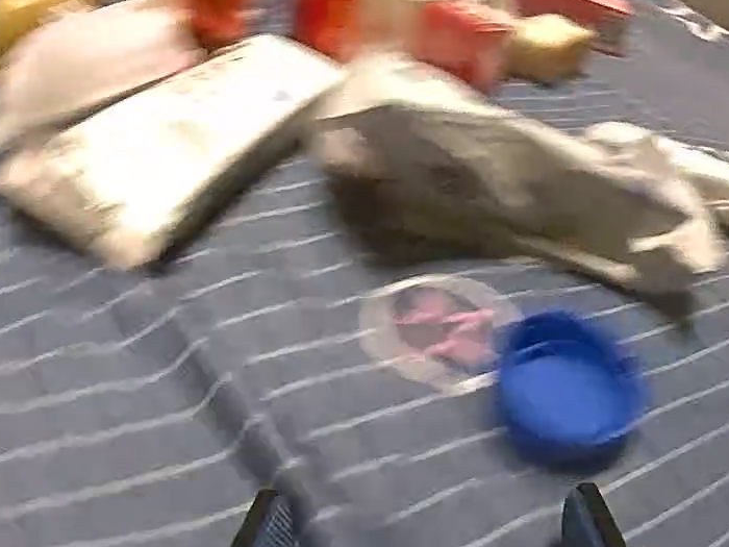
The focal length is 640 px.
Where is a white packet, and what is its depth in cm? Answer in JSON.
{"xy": [177, 149], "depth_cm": 17.1}
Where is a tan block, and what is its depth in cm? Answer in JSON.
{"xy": [552, 50], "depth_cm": 30.9}
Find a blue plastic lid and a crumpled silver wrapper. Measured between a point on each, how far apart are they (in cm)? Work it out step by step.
Blue plastic lid: at (568, 389), depth ≈ 16.6 cm
Crumpled silver wrapper: at (510, 175), depth ≈ 19.1 cm
Offset across the image ≈ 6.5 cm
Depth offset = 19.1 − 16.6 = 2.5 cm
Total distance = √(offset across the image² + depth offset²) = √(6.5² + 2.5²) = 7.0 cm
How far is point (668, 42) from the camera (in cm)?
47.8
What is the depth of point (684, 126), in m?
0.343
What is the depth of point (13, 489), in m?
0.112
